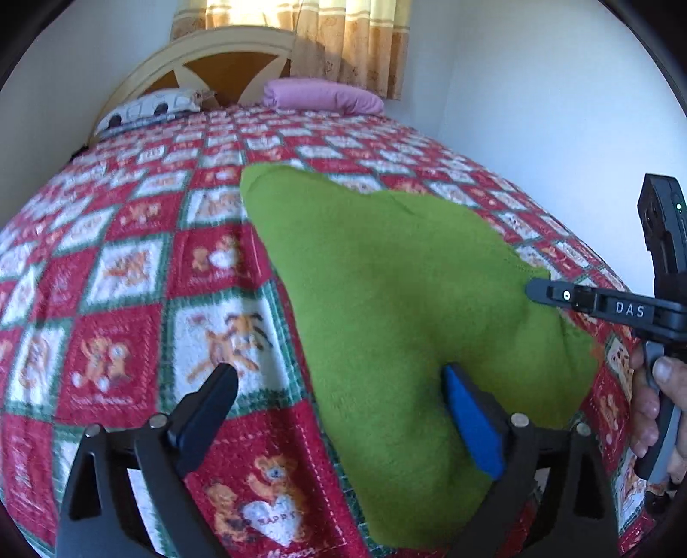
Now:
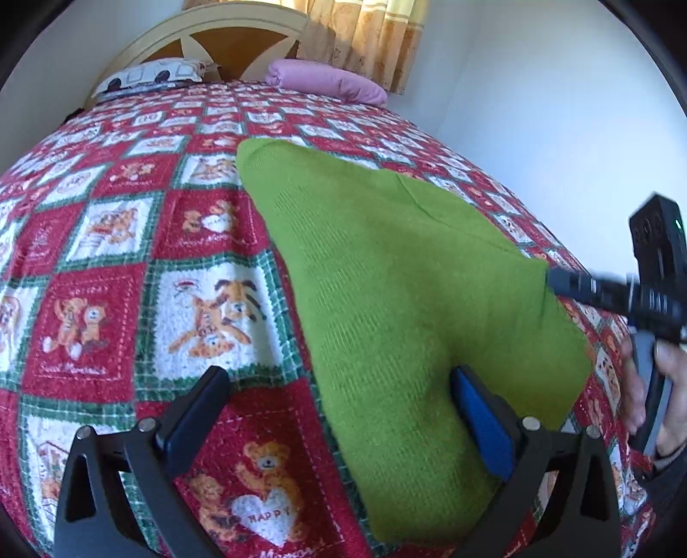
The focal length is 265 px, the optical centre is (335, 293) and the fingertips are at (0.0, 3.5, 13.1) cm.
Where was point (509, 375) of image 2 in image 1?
[506, 382]
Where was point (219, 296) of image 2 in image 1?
[229, 330]
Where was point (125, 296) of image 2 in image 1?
[145, 335]
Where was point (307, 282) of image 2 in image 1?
[308, 308]
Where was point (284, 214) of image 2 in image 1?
[286, 243]
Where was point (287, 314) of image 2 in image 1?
[290, 341]
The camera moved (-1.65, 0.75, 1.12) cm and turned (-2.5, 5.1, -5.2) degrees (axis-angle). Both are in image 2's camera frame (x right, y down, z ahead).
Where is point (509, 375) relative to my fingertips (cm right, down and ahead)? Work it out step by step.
Match in image 1: (506, 382)
Lens distortion: too large to triangulate
Depth ~ 12.0 cm
Right of the camera ~ 9.8 cm
Down from the camera ~ 4.6 cm
Offset = (right, down, depth) - fingertips = (9.8, 4.6, 12.0) - (0.0, 3.5, 13.1) = (9.8, 1.1, -1.1) cm
Between the fingers? no
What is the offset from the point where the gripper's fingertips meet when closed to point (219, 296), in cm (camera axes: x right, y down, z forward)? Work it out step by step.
Match in image 1: (229, 330)
Lens distortion: small
Corrected for the turn = (229, 330) rotated by (2.5, -5.1, 5.2) degrees = (199, 308)
Disparity in x = 199 - 219 = -20 px
Pixels from centre = 199 - 335 = -136 px
Depth = (focal length * move right - pixels from centre * move ahead) / disparity = (265 * (-1.65) - (-136) * 1.12) / (-20) = (-437.25 - (-152.32)) / (-20) = -284.93 / (-20) = 14.2 cm
Right of the camera ~ -6.7 cm
Down from the camera ~ 0.2 cm
Offset = (right, down, depth) - fingertips = (-6.7, 0.2, 14.2) - (0.0, 3.5, 13.1) = (-6.7, -3.3, 1.1) cm
Between the fingers? no
